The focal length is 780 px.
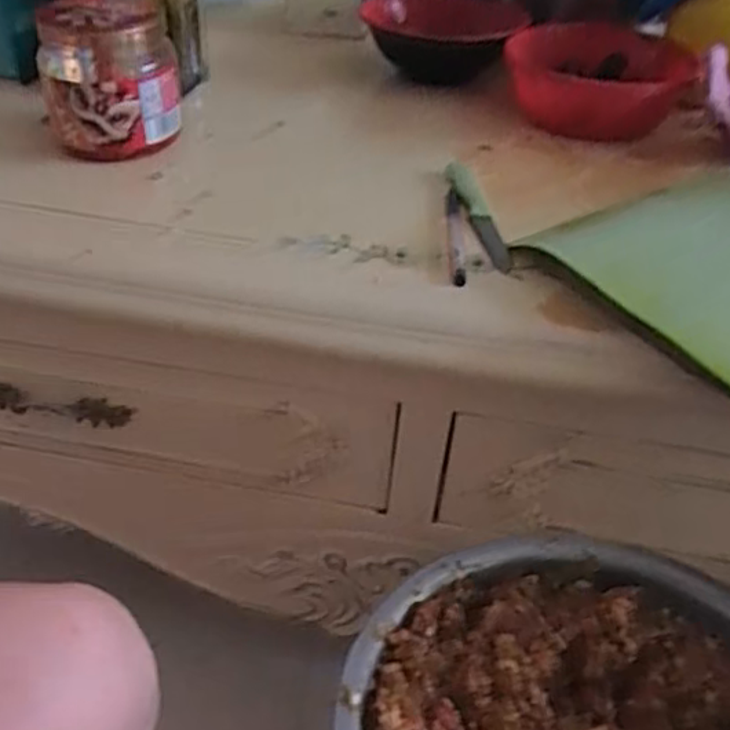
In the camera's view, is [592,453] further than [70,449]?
No

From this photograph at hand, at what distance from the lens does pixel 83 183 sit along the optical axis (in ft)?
2.07

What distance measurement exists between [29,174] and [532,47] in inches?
18.76

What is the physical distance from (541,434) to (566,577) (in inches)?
4.84

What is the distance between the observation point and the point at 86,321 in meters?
0.56

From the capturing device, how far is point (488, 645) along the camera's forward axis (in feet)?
1.36

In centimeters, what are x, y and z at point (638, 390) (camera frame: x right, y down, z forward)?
(17.5, 1.7, 51.7)

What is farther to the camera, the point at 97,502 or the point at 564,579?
the point at 97,502

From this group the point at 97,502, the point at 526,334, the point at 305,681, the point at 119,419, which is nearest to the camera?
the point at 526,334

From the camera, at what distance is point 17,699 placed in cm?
30.6

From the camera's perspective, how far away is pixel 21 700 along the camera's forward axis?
0.31 metres

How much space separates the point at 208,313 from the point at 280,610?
0.35m

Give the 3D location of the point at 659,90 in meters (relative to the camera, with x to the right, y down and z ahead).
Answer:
(0.250, -0.233, 0.710)

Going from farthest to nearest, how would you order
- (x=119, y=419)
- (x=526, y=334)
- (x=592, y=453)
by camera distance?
(x=119, y=419), (x=592, y=453), (x=526, y=334)

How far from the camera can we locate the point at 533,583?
0.46 metres

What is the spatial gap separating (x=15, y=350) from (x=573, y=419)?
42.2cm

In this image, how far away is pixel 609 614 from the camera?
43.7cm

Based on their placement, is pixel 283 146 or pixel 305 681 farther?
pixel 305 681

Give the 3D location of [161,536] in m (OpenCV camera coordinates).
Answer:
(-0.190, 0.161, 0.714)

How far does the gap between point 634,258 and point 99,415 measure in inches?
16.56

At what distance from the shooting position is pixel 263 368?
563mm

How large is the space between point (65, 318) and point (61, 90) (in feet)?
0.65

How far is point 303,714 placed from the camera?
83.7 centimetres
